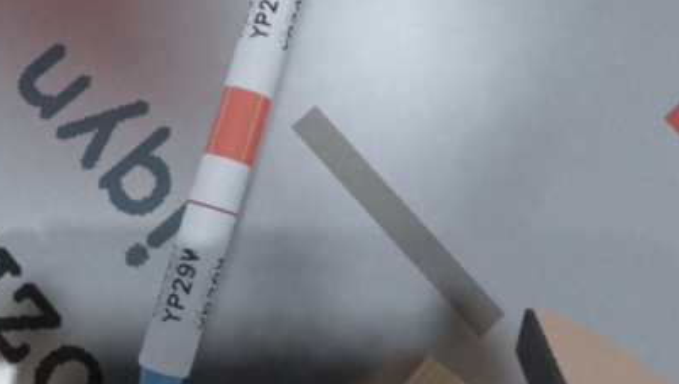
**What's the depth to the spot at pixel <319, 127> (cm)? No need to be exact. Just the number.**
15

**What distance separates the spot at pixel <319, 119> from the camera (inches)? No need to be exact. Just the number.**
6

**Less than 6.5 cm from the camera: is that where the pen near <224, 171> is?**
No

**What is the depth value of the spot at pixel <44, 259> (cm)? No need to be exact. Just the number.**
14

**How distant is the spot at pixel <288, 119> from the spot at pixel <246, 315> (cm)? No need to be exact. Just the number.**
4

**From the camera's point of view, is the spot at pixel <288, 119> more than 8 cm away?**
Yes

